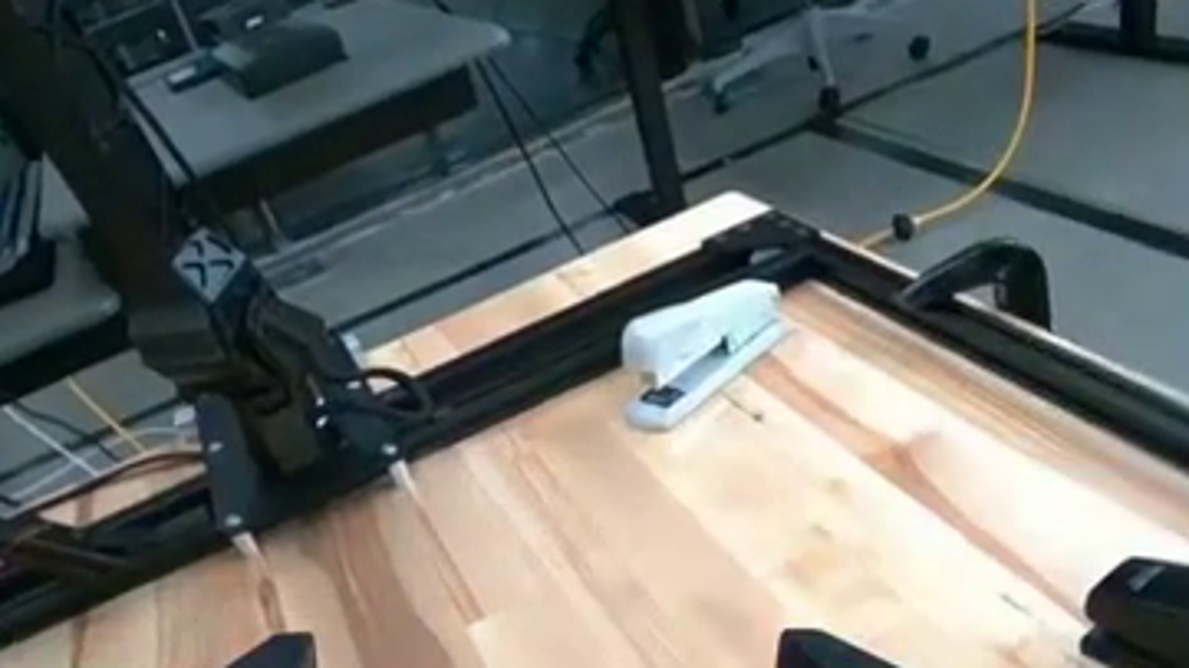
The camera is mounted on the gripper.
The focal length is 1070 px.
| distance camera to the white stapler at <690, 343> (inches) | 25.4 |
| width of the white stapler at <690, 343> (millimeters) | 54 |
